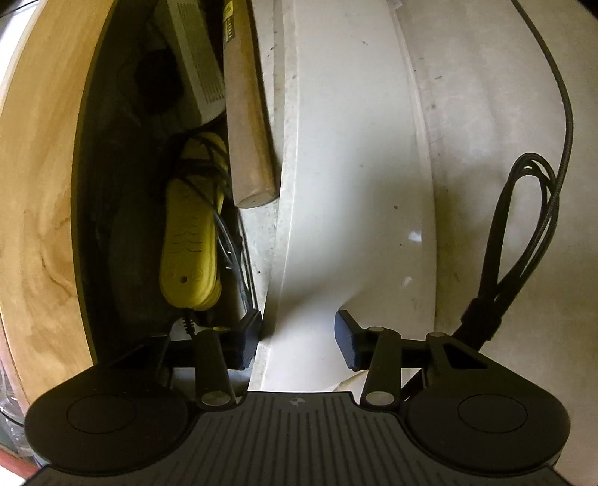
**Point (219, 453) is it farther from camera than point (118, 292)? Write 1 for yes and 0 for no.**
0

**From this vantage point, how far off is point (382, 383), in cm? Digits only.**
6.8

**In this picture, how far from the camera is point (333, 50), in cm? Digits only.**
16.6

